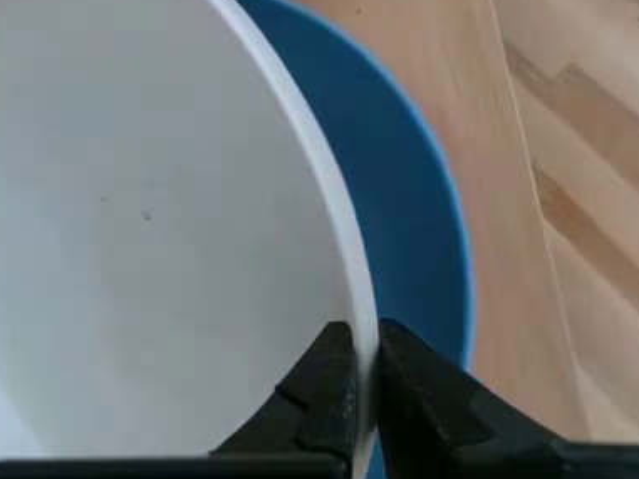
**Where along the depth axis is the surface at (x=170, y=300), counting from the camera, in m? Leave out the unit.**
0.151

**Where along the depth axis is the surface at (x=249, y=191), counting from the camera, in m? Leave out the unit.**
0.119

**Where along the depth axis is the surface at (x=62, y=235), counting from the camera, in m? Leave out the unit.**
0.168

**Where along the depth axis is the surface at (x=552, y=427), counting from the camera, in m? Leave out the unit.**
0.168

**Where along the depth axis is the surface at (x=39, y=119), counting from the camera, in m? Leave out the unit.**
0.157

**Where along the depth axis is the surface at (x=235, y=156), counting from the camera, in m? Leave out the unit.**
0.119

